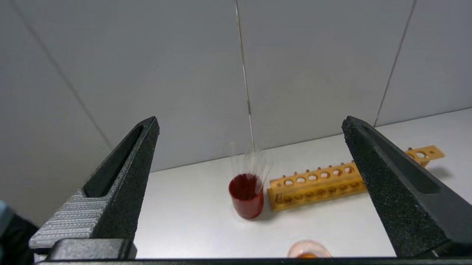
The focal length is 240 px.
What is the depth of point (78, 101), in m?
0.590
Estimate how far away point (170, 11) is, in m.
0.488
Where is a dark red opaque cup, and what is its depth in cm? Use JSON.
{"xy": [248, 201], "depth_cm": 52.8}
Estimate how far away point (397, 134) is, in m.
0.724
